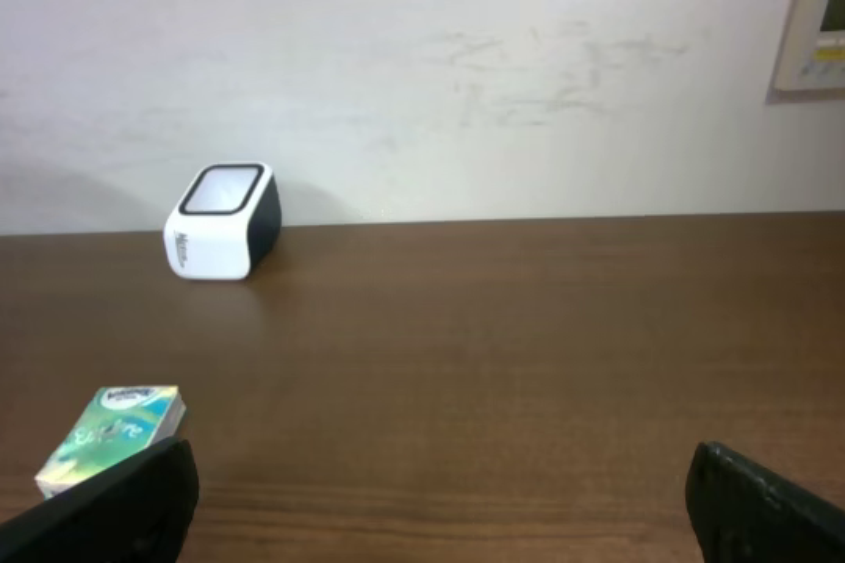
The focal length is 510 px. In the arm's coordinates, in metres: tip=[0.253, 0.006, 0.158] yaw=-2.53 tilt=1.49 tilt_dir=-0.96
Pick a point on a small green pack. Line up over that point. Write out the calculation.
Small green pack: pixel (113, 435)
Spot straight below the gripper: below the picture
Gap right in the picture ≈ -0.206 m
Gap up in the picture ≈ 0.154 m
Picture right, in the arm's axes = (cos(yaw), sin(yaw)) = (cos(-2.53), sin(-2.53)) = (-0.819, -0.574)
Picture up, in the arm's axes = (-sin(yaw), cos(yaw)) = (0.574, -0.819)
Move = gap right × picture right + gap up × picture up = -0.206 × (-0.819, -0.574) + 0.154 × (0.574, -0.819) = (0.257, -0.008) m
Target = tip + move = (0.253, 0.006) + (0.257, -0.008) = (0.510, -0.002) m
Length of the move = √(0.257² + (-0.008)²) = 0.257 m
Already lined up (within 0.02 m)? 0.257 ≥ 0.02, so no
